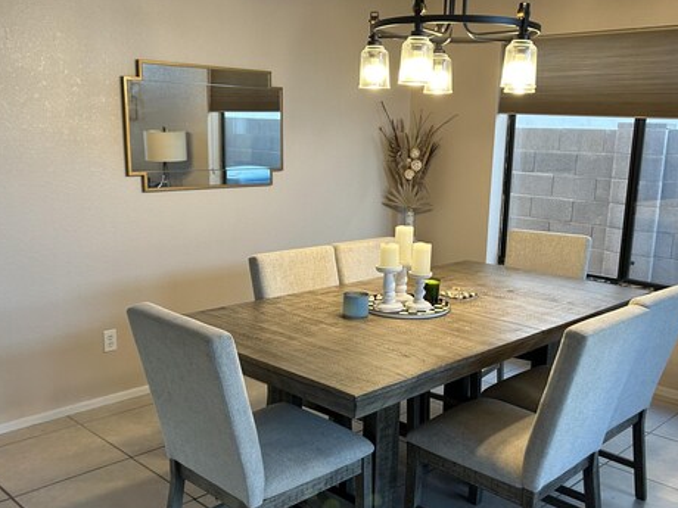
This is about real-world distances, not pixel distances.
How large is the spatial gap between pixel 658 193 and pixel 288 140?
2.23m

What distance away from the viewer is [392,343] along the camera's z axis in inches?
95.2

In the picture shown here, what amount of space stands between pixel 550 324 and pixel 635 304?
1.41ft

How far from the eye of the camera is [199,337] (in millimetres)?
1901

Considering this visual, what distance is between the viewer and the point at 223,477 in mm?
2096

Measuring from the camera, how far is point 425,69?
2.45 m

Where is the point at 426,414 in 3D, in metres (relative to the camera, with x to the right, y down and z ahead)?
(0.37, 0.68, 2.93)

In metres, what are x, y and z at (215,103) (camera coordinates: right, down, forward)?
(-0.67, -0.82, 3.96)

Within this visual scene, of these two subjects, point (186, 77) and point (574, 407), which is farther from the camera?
point (186, 77)

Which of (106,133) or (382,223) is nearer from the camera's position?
(106,133)

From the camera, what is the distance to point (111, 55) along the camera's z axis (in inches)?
141

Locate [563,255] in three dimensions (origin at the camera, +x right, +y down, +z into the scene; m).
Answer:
(1.23, 0.01, 3.79)

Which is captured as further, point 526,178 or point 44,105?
point 526,178

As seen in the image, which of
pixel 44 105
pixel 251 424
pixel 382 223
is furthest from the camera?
pixel 382 223

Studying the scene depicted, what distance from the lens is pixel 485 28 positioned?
14.5ft

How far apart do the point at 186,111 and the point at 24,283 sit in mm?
1197

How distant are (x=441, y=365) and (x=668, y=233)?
2.51m

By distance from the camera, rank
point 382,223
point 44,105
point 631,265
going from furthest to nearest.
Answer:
point 382,223
point 631,265
point 44,105

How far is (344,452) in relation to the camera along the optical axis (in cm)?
228

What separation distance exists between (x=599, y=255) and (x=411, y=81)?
7.85 feet

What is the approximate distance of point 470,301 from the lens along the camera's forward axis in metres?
3.04

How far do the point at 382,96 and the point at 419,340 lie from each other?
2.81 m

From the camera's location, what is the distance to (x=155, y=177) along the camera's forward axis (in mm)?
3802
